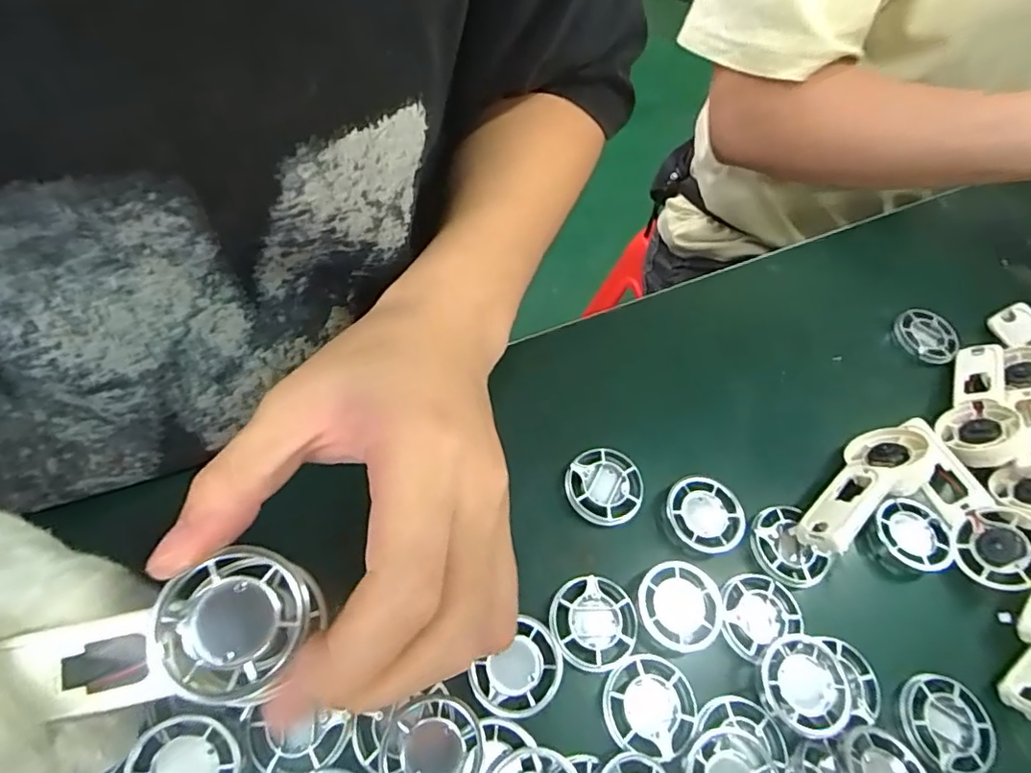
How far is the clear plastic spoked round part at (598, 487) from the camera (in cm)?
30.1
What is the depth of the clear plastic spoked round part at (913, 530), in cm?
30.8
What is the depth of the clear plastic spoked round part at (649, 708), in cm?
24.8
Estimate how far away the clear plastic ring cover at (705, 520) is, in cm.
29.7
